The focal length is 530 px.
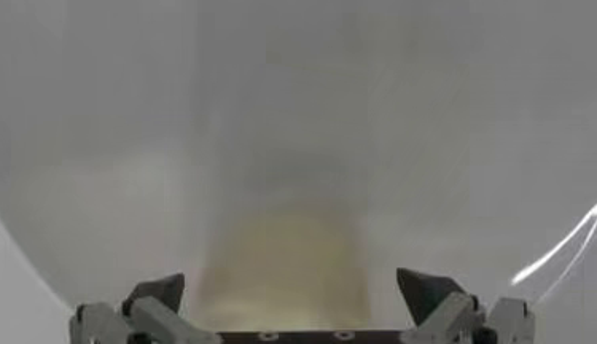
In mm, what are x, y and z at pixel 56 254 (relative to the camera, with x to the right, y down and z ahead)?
(-111, 38, 235)

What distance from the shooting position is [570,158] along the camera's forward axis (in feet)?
0.889

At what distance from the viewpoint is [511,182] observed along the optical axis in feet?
0.877

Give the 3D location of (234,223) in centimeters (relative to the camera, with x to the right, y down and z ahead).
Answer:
(-3.0, 2.4, 24.8)

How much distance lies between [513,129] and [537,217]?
0.047 meters

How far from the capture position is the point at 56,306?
0.240m

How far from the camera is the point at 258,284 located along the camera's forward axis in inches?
9.93

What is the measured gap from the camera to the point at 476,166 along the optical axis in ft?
0.863

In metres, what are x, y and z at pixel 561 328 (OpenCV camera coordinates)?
(0.140, 0.084, 0.288)

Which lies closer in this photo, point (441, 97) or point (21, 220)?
point (21, 220)

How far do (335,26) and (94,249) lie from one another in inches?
5.98

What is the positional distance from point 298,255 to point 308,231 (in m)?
0.012

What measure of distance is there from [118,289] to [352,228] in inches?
4.51

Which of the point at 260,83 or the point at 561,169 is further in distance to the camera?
the point at 561,169

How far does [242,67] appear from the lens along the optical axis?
23.9cm

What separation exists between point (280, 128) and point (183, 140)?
0.045m

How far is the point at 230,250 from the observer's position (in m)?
0.249

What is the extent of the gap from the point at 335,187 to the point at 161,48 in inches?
4.04

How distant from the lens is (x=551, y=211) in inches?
10.77

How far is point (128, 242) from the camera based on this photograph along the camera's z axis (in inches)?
9.46
